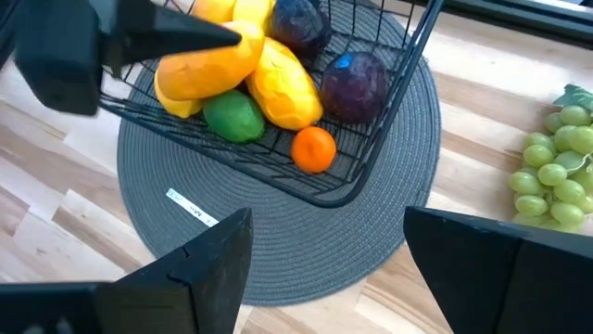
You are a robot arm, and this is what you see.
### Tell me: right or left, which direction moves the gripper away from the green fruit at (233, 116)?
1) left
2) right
2

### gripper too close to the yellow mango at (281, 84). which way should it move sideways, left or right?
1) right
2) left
1

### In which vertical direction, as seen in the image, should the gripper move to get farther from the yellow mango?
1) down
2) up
1

